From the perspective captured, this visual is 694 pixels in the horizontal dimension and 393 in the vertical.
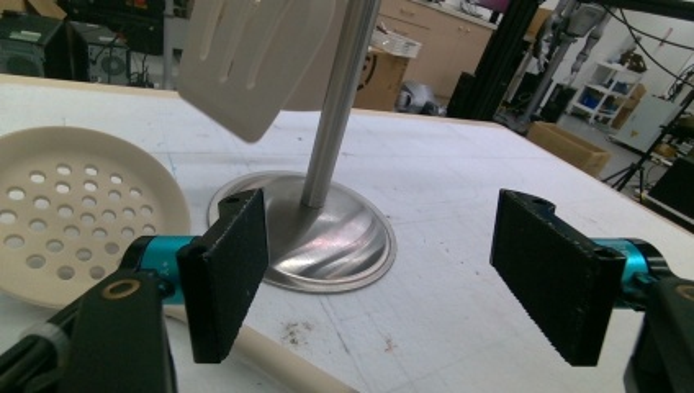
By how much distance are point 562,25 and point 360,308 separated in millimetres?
3568

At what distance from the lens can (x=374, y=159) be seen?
42.8 centimetres

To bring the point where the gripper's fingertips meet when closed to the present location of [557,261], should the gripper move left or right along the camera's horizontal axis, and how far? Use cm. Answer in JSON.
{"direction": "right", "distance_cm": 3.7}

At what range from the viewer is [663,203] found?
99.25 inches

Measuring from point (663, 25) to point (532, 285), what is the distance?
4954 millimetres

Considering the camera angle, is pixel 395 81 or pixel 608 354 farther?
pixel 395 81

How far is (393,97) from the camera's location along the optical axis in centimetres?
211.0

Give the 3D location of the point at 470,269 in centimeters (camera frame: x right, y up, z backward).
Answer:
(10.3, -6.1, -29.7)

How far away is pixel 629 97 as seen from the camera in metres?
3.854

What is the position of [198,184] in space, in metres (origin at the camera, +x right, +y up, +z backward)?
(-0.121, 0.010, -0.290)

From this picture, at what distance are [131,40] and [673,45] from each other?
469.1 cm

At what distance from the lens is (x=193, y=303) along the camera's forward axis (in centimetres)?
6.8

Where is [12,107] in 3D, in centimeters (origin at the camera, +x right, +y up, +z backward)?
(-29.2, 7.8, -30.8)

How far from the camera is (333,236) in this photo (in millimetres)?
274

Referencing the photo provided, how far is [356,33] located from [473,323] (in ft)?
0.671

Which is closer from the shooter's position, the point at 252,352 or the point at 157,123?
the point at 252,352

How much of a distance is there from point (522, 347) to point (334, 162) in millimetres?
181

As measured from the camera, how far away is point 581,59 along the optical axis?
3.239 meters

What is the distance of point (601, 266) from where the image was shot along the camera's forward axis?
2.66 inches

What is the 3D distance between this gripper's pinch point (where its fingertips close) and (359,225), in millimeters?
187

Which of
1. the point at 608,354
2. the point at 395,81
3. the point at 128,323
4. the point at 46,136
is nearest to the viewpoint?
the point at 128,323

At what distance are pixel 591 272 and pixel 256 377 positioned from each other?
15.6 cm

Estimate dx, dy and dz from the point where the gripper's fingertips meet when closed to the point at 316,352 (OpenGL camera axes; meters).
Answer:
(-0.026, -0.077, -0.078)

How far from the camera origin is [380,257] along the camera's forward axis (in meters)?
0.274

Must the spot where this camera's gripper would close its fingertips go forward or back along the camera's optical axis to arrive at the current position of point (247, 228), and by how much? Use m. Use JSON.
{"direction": "back", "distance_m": 0.027}

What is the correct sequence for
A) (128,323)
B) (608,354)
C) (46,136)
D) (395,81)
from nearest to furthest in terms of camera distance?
(128,323) → (46,136) → (608,354) → (395,81)

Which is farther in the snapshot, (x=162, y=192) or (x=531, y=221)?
(x=162, y=192)
